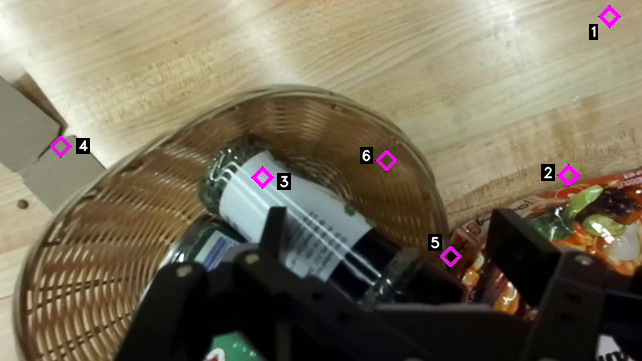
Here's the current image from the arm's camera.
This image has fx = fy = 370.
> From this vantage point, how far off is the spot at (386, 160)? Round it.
About 18 cm from the camera.
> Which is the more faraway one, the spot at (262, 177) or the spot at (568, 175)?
Farther: the spot at (568, 175)
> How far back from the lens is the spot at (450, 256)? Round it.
21 cm from the camera.
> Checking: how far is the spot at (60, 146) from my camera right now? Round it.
Estimated at 22 cm.
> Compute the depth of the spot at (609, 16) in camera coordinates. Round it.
Maybe 21 cm.
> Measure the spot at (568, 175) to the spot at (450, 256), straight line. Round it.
About 9 cm, straight-line.
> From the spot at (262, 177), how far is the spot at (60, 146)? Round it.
Around 14 cm.
